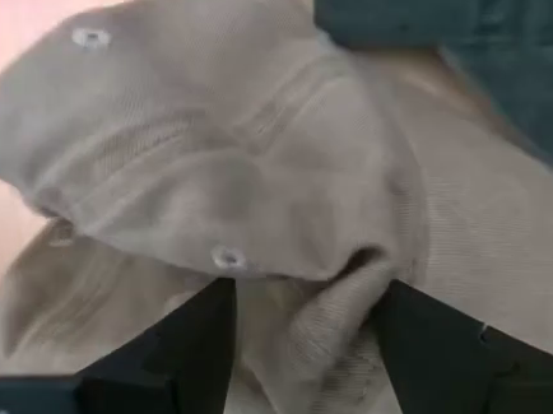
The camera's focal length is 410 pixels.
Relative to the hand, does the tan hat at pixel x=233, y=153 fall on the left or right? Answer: left
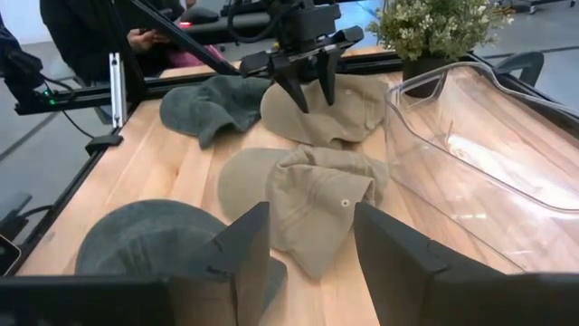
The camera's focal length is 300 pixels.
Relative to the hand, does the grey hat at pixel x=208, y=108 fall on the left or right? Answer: left
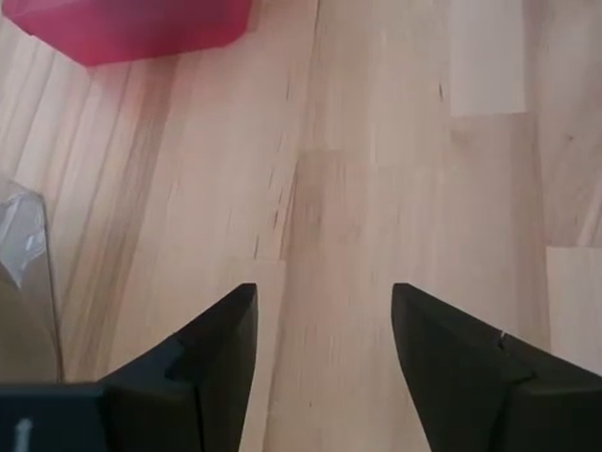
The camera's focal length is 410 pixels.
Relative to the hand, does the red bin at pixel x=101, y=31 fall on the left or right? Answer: left
